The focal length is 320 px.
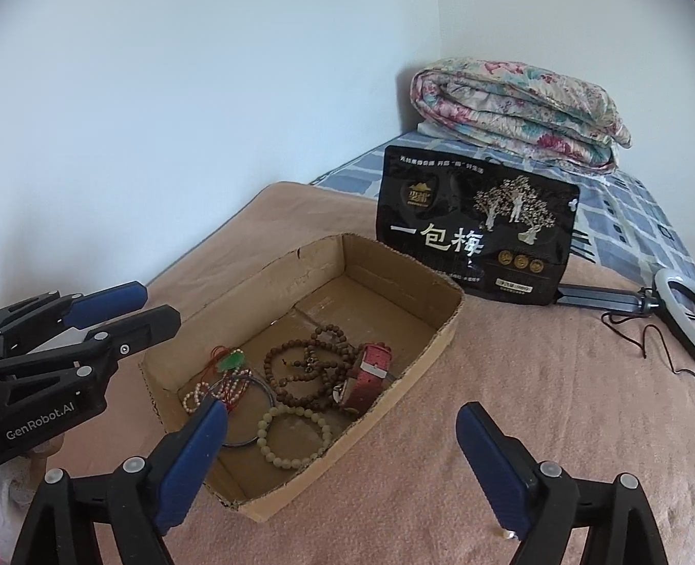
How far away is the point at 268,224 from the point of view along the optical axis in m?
0.504

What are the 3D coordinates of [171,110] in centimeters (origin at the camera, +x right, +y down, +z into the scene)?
(-25.1, -25.9, 36.0)

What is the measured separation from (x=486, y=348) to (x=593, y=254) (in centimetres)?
35.3

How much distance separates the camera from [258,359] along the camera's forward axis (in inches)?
11.56

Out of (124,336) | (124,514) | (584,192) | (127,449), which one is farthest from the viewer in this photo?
(584,192)

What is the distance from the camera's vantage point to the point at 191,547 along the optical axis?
15.5 cm

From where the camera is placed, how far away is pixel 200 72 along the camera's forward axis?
1.212 ft

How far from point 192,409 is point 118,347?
160mm

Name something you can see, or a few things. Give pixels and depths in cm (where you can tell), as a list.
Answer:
- black foil pouch [478, 223]: 33.7 cm
- red strap [370, 375]: 21.3 cm
- cardboard box [378, 259]: 33.9 cm
- pinkish-tan blanket [516, 393]: 25.1 cm
- cream bead bracelet [293, 436]
- green pendant [232, 362]: 27.8 cm

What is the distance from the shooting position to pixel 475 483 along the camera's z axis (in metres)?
0.192

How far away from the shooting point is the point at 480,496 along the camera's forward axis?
183 millimetres

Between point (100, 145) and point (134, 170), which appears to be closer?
point (100, 145)

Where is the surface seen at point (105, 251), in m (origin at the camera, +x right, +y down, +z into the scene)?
(-0.332, -0.051, 0.342)

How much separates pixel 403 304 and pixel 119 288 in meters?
0.268

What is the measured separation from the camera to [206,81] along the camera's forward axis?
0.387 meters

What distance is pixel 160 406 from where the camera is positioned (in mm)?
195

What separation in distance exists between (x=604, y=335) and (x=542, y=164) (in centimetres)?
73.6

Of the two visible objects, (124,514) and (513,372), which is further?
(513,372)
